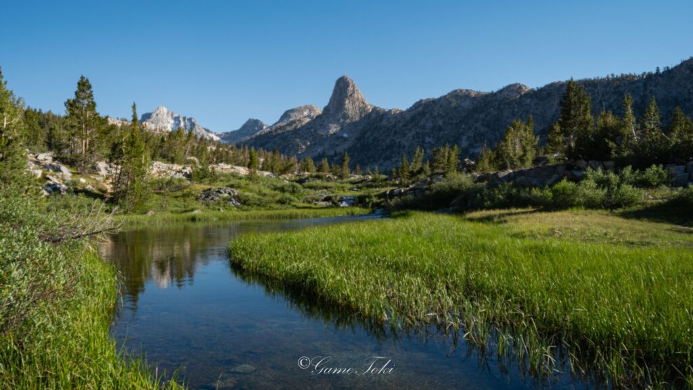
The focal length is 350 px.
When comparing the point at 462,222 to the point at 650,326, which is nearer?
the point at 650,326

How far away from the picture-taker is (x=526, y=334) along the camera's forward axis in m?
7.95

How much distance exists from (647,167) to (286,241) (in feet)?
108

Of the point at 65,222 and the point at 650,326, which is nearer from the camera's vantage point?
the point at 650,326

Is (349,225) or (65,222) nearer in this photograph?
(65,222)

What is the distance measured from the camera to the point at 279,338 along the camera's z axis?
8.95 meters

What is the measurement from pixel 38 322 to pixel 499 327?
9.16 m

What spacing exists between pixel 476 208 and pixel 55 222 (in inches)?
1288

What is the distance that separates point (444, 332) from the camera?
863 cm

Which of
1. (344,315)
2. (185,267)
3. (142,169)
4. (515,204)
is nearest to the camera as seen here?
(344,315)

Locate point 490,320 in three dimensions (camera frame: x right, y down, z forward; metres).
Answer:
(3.55, 3.09, 8.56)

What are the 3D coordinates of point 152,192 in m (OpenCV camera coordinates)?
(-32.52, -0.45, 58.12)

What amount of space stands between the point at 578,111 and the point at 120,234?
66.8 meters

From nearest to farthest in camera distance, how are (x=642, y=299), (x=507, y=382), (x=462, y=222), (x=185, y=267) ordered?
(x=507, y=382) → (x=642, y=299) → (x=185, y=267) → (x=462, y=222)

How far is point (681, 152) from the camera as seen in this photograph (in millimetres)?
30469

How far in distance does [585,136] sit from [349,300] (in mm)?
41584

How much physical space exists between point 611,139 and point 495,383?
1673 inches

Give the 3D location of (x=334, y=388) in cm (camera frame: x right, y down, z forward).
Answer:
(-22, 364, 652)

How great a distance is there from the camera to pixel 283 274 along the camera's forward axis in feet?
47.7

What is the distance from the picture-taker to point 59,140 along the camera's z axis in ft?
242

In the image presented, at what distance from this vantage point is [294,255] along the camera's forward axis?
54.3 feet

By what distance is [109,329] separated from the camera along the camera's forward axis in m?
9.56

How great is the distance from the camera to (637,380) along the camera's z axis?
19.1 feet
